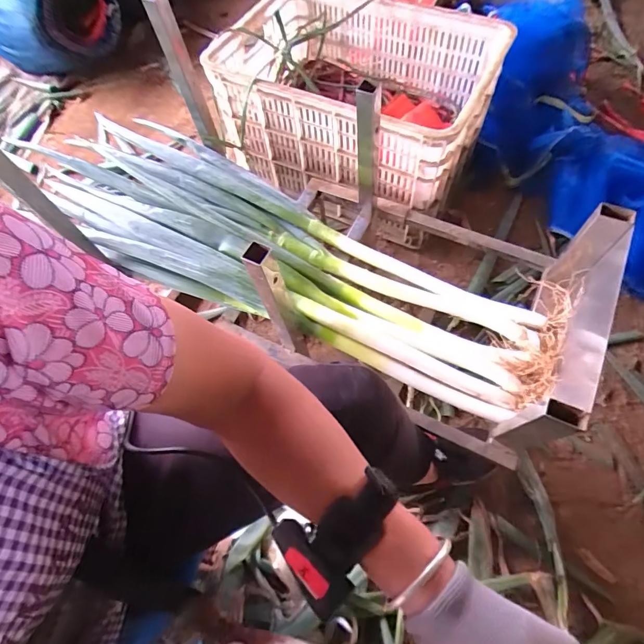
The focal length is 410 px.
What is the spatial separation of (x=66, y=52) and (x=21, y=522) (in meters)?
1.418

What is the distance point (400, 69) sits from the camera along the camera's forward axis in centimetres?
90.7

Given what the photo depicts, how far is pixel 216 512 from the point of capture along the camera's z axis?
41.2cm

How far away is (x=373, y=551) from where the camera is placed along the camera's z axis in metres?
0.275

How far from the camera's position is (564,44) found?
0.949m

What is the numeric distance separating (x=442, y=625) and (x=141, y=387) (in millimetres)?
229

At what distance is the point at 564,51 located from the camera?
963mm

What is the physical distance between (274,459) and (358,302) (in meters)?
0.369

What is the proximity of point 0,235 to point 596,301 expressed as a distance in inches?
25.46

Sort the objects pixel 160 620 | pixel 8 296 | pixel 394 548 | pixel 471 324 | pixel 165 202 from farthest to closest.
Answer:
pixel 165 202
pixel 471 324
pixel 160 620
pixel 394 548
pixel 8 296

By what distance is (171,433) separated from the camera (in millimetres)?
385

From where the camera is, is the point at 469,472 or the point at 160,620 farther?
the point at 469,472

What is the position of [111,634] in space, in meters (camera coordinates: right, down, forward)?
(-0.193, 0.287, 0.380)

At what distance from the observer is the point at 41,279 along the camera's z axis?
0.635ft

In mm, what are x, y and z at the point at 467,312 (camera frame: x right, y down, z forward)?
(218, -14, 621)

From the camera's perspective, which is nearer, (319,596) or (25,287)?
(25,287)

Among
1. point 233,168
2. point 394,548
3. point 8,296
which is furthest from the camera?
point 233,168

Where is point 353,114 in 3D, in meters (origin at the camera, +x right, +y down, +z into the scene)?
(0.054, -0.353, 0.703)

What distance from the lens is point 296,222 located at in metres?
0.693

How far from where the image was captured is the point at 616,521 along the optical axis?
2.157 ft

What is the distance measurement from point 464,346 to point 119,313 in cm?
48.5

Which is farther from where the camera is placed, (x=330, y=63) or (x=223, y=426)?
(x=330, y=63)

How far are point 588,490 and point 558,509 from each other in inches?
2.38
